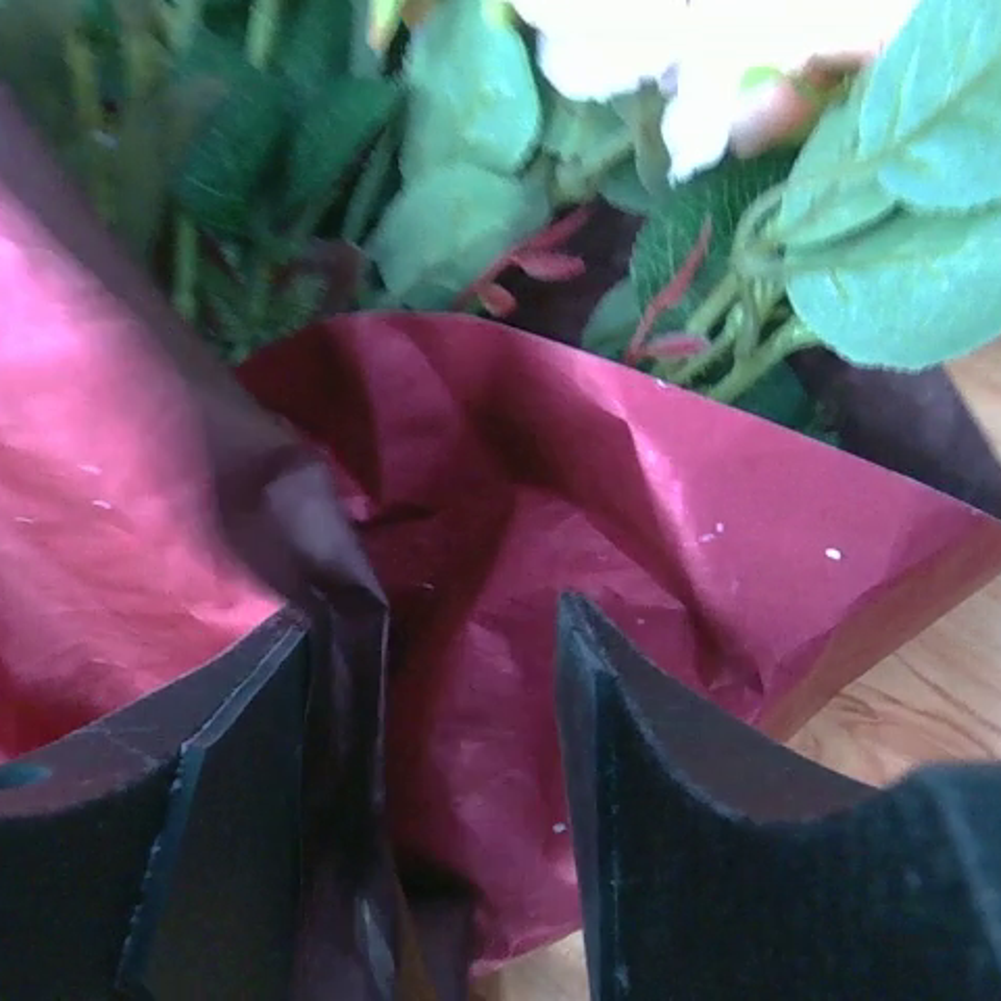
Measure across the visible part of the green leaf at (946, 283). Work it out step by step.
Actual size ≈ 2.2 cm
Endpoints: (921, 215), (971, 351)
Size in pixels = √((971 − 921)² + (351 − 215)²) = 145 px
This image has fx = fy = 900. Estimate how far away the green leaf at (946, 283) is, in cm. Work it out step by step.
Depth = focal length × actual size / size in pixels = 900 × 2.2 / 145 = 13.7 cm
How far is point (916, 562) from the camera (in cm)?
12.5
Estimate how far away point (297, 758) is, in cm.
11.0
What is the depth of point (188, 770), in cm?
7.6
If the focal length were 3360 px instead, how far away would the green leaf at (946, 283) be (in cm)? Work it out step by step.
Depth = focal length × actual size / size in pixels = 3360 × 2.2 / 145 = 51.0 cm
